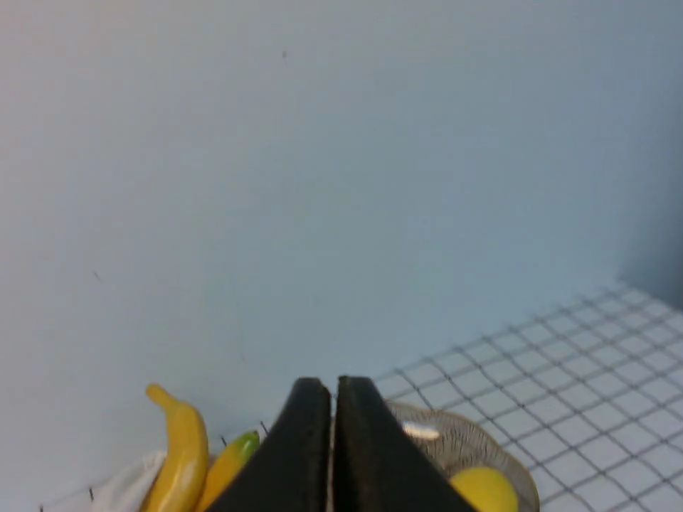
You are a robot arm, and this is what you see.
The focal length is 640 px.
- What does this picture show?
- A dark two-fingered gripper is held over a white tiled surface with a banana, other yellow items and a round dish, in front of a plain pale wall.
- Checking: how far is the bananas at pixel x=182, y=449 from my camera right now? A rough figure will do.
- Around 52 cm.
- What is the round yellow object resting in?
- It is in the round, brownish-grey dish.
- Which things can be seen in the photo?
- Banana, yellow-green fruit, round dish, round yellow object, white cloth-like item, gripper fingers, tiled surface, wall.
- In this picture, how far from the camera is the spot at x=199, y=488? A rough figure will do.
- Around 52 cm.
